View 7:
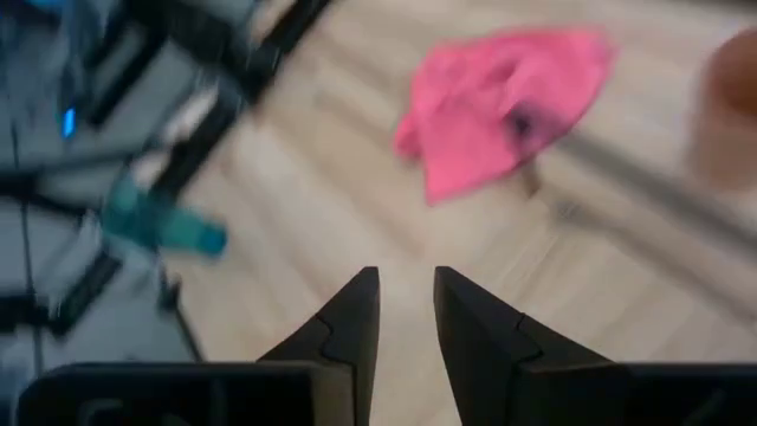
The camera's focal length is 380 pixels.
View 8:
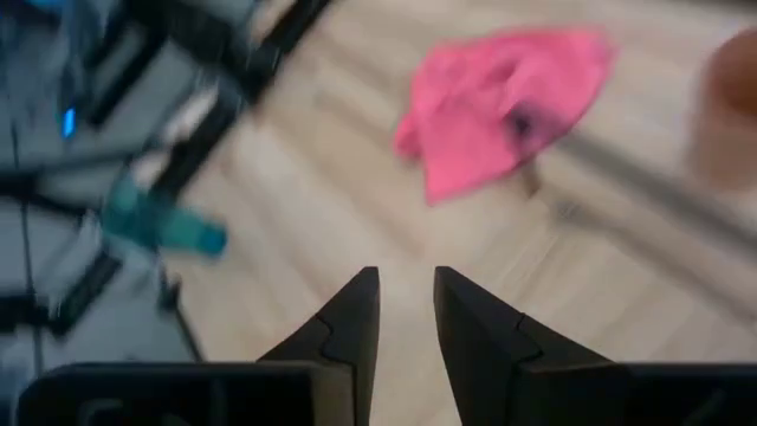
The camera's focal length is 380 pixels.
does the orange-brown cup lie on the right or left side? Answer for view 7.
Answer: right
